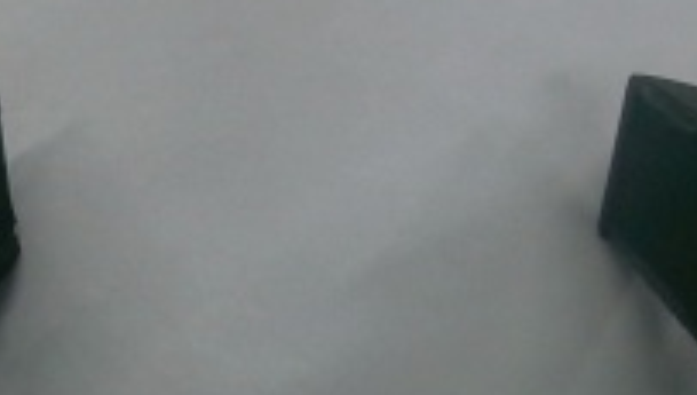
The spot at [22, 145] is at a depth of 10 centimetres.
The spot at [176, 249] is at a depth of 10 centimetres.
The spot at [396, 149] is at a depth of 11 centimetres.
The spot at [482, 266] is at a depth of 11 centimetres.
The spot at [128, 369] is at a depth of 10 centimetres.
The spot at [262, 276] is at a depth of 10 centimetres.
